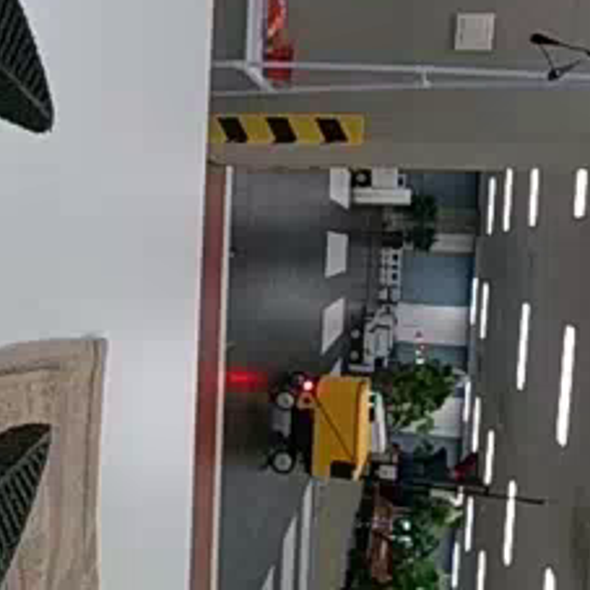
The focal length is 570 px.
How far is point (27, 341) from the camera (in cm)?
30.4
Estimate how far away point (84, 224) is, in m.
0.352
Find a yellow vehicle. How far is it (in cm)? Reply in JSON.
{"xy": [328, 411], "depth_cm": 437.6}
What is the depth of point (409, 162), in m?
2.539
